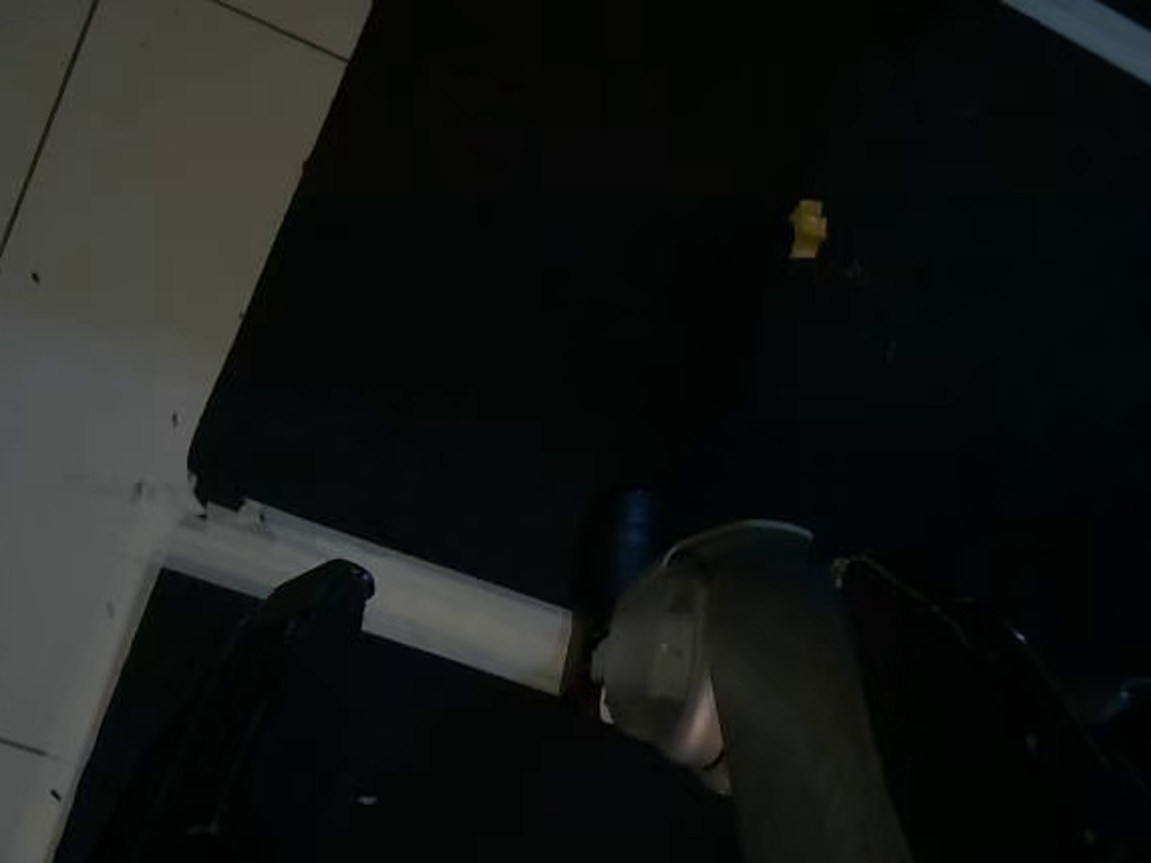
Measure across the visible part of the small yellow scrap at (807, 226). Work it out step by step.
True span ≈ 4.7 cm
Edge pixels: (807, 200), (807, 258)
Span in pixels = 258 − 200 = 58 px
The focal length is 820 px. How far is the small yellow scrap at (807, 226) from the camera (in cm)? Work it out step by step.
Distance = focal length × true span ÷ span in pixels = 820 × 4.7 ÷ 58 = 66.4 cm
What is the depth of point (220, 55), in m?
0.62
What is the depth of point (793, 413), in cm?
69.1
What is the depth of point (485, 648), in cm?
66.5
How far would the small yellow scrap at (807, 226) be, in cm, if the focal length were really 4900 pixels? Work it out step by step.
Distance = focal length × true span ÷ span in pixels = 4900 × 4.7 ÷ 58 = 397.1 cm
